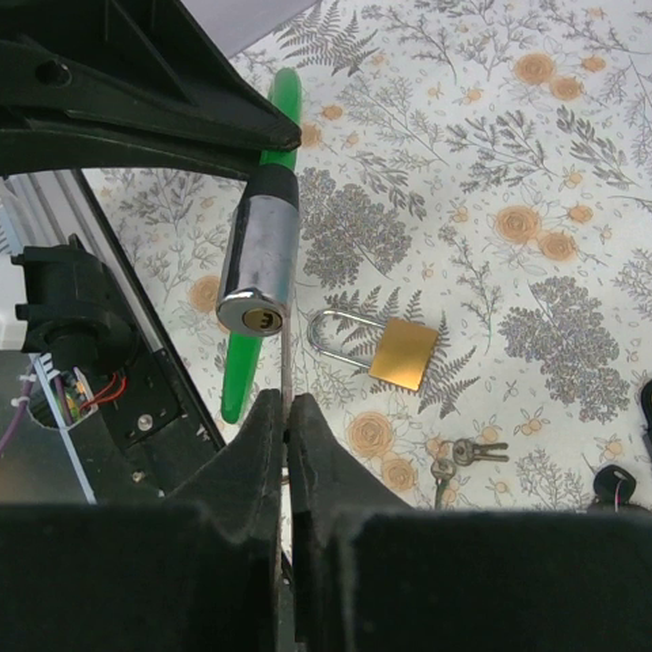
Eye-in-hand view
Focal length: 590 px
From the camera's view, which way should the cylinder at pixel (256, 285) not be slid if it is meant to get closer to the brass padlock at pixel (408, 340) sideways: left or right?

left

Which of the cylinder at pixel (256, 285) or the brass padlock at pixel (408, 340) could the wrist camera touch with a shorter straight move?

the cylinder

